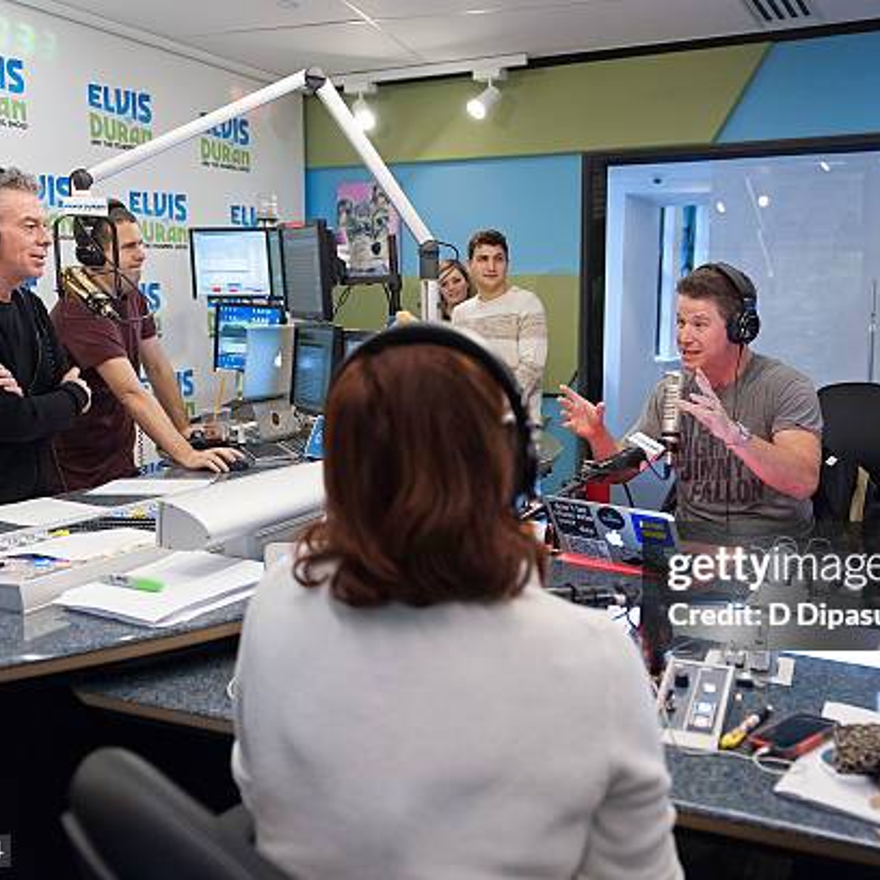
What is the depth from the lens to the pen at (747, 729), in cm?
129.0
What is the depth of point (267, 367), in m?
3.564
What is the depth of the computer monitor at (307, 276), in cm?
356.6
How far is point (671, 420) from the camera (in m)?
1.927
